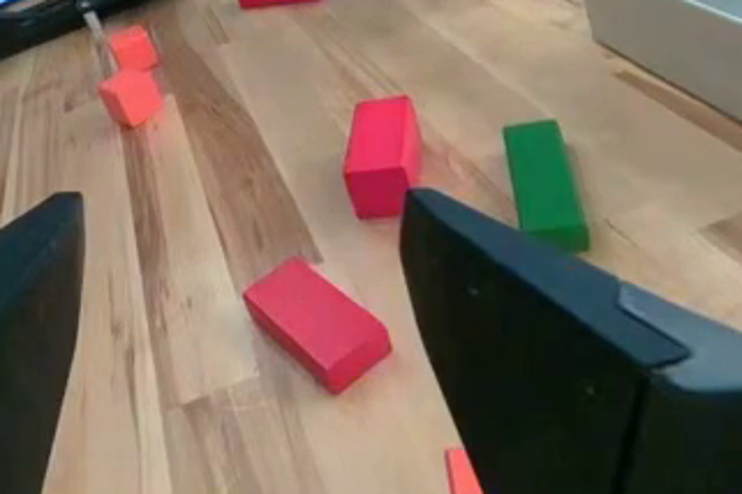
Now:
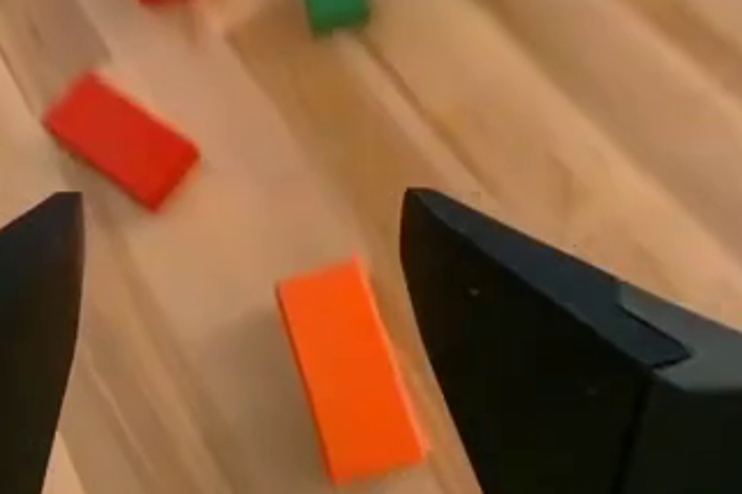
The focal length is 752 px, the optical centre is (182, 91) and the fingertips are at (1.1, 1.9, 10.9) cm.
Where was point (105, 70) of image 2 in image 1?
[312, 264]
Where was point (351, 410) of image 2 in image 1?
out of view
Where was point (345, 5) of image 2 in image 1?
[557, 224]
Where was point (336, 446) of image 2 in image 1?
out of view
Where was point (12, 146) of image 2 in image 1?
[212, 319]
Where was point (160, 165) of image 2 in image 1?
[347, 339]
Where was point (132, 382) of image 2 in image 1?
out of view
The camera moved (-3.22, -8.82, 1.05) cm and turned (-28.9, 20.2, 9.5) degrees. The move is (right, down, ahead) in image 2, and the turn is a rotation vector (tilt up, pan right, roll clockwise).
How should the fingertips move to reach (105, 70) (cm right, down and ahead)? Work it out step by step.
Match in image 1: (312, 264)
Lens distortion: small
With the camera's turn undone = (312, 264) rotated by (28.9, -20.2, -9.5) degrees = (34, -128)
Shift in y = -128 - 70 = -198 px
Pixels from centre = -128 - 91 = -219 px
Depth = (focal length * move down - pixels from centre * move ahead) / shift = (752 * (-8.82) - (-219) * 1.05) / (-198) = (-6632.64 - (-229.95)) / (-198) = -6402.69 / (-198) = 32.3 cm
Right of the camera = (x - centre x) * depth / focal length = (105 - 182) * 32.3 / 752 = -3.3 cm
Down from the camera = (y - centre y) * depth / focal length = (70 - 91) * 32.3 / 752 = -0.9 cm
Offset = (right, down, depth) - fingertips = (-3.3, -0.9, 32.3) - (1.1, 1.9, 10.9) = (-4.4, -2.8, 21.4) cm
Is that point where the fingertips would close? no
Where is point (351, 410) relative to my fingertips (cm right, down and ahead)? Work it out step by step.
Match in image 1: out of view, so can't triangulate
Depth by eye ~ 21.9 cm
Right of the camera = (x - centre x) * depth / focal length = (351 - 182) * 21.9 / 752 = 4.9 cm
Down from the camera = (y - centre y) * depth / focal length = (410 - 91) * 21.9 / 752 = 9.3 cm
Offset = (right, down, depth) - fingertips = (4.9, 9.3, 21.9) - (1.1, 1.9, 10.9) = (3.8, 7.4, 11.0) cm
Is that point where the fingertips would close? no
